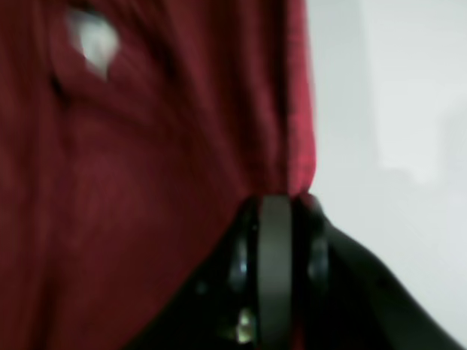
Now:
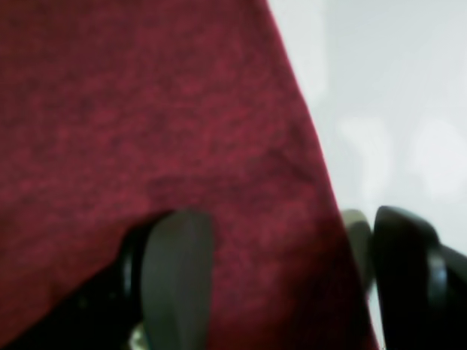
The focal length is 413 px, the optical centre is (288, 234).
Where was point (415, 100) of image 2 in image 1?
[416, 113]
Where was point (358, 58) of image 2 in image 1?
[390, 85]
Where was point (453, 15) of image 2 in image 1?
[445, 75]
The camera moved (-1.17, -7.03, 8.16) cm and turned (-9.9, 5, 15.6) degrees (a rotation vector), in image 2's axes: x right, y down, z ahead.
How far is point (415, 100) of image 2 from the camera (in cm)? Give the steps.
Match in image 1: (416, 113)
Lens distortion: small
Corrected for the turn = (416, 113) rotated by (9.9, -5, -15.6) degrees = (337, 7)
Parallax in y = 7 - 100 = -93 px
Pixels from centre = 7 - 234 = -227 px
Depth = (focal length × move down - pixels from centre × move ahead) / parallax = (413 × (-7.03) - (-227) × 8.16) / (-93) = (-2903.39 - (-1852.32)) / (-93) = -1051.07 / (-93) = 11.3 cm
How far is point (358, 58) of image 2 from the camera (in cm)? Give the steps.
Match in image 1: (390, 85)
Lens distortion: small
Corrected for the turn = (390, 85) rotated by (9.9, -5, -15.6) degrees = (303, -18)
Parallax in y = -18 - 58 = -76 px
Pixels from centre = -18 - 234 = -252 px
Depth = (focal length × move down - pixels from centre × move ahead) / parallax = (413 × (-7.03) - (-252) × 8.16) / (-76) = (-2903.39 - (-2056.32)) / (-76) = -847.07 / (-76) = 11.1 cm
